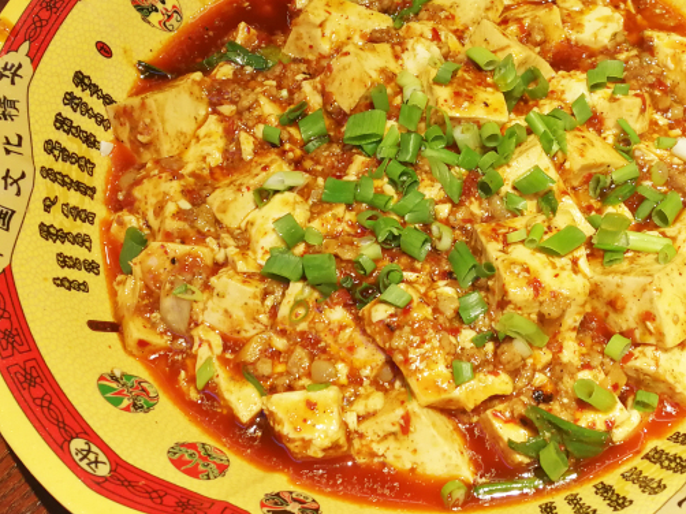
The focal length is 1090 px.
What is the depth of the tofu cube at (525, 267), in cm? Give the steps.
Edges: (474, 228), (587, 297)
Real size ≈ 3.8 cm
Size in the image = √((587 - 474)² + (297 - 228)²) = 132 px
Distance = focal length · real size / size in the image = 1090 · 3.8 / 132 = 31.4 cm
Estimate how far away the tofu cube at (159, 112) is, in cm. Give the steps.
Edges: (116, 136), (208, 100)
Real size ≈ 3.0 cm
Size in the image = √((208 - 116)² + (136 - 100)²) = 99 px
Distance = focal length · real size / size in the image = 1090 · 3.0 / 99 = 33.0 cm
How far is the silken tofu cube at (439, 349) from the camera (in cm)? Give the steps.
Edges: (374, 300), (480, 403)
Real size ≈ 3.9 cm
Size in the image = √((480 - 374)² + (403 - 300)²) = 148 px
Distance = focal length · real size / size in the image = 1090 · 3.9 / 148 = 28.7 cm
